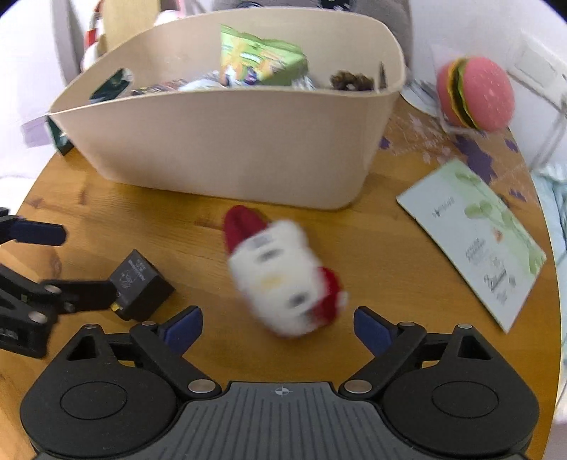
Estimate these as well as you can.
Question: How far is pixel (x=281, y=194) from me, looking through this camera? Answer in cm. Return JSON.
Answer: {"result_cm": 20.3}

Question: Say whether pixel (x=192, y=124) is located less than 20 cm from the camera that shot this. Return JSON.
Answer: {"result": true}

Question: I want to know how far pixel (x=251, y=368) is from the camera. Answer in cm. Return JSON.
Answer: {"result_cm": 17.2}

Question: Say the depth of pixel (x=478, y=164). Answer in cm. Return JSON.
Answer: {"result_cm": 24.6}

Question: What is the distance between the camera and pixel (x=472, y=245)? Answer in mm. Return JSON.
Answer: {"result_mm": 208}

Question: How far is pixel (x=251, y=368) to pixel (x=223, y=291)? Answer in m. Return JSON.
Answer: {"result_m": 0.063}

